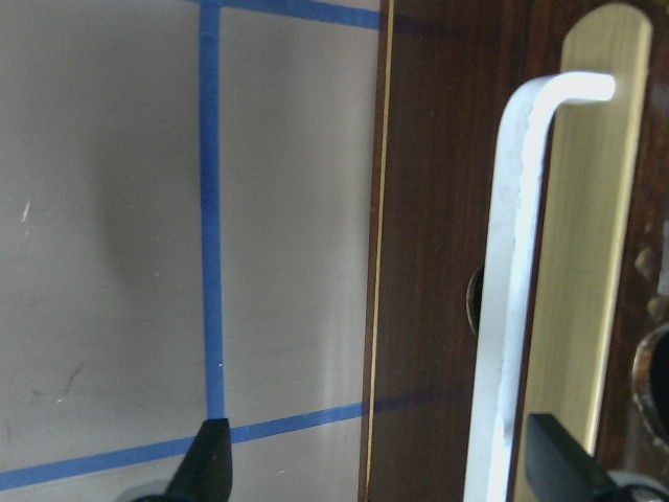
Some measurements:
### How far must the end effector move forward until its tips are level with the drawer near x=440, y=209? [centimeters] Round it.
8

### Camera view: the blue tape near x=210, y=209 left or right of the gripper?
left

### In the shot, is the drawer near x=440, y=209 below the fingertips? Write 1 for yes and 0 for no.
0

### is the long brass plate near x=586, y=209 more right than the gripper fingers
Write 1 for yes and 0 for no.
1

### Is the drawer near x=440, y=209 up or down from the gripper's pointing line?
up

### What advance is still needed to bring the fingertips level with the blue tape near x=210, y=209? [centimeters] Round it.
11

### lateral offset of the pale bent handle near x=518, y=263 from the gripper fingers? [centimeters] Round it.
right: 4

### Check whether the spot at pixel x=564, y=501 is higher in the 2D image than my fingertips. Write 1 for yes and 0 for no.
0

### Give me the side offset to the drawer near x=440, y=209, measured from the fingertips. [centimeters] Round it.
right: 4

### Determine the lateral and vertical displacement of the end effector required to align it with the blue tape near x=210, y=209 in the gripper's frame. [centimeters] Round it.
left: 8, then up: 7

